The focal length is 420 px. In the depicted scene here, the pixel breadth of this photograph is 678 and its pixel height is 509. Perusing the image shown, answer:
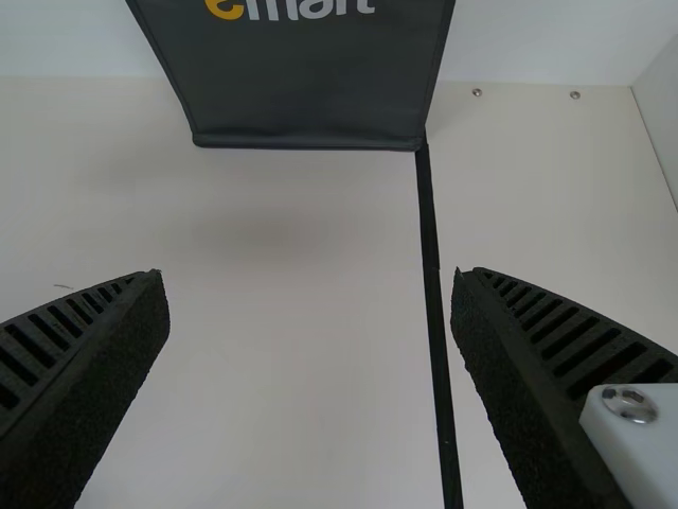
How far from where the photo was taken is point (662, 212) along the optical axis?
0.506m

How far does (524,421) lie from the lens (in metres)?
0.074

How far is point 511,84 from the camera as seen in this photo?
0.595 metres

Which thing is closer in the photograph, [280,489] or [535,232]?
[280,489]

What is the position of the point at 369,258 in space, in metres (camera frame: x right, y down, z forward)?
(0.033, 0.005, 0.476)

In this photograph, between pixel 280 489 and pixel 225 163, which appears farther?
pixel 225 163

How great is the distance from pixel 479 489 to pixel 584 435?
0.378m

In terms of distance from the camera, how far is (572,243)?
487mm

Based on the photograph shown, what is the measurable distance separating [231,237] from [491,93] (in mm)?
411

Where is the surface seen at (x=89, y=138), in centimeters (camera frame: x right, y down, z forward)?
(-33.2, -15.3, 54.6)

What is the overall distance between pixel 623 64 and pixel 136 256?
0.682 meters

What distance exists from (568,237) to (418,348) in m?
0.230

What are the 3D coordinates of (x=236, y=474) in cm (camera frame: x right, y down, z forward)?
(-9.5, 20.4, 38.1)

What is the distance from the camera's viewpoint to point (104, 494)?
1.226ft

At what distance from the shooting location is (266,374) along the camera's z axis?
0.420 m

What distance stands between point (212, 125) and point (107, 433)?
49.2 centimetres

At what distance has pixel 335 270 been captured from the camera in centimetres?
46.9

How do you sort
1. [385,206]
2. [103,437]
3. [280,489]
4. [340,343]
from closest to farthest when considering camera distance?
1. [103,437]
2. [280,489]
3. [340,343]
4. [385,206]

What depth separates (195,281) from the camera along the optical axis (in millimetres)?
462

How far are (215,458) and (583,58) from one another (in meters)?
0.662

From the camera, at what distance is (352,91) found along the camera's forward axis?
464 millimetres

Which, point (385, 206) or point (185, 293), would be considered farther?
point (385, 206)

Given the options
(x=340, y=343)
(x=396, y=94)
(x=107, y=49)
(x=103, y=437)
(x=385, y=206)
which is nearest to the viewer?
(x=103, y=437)
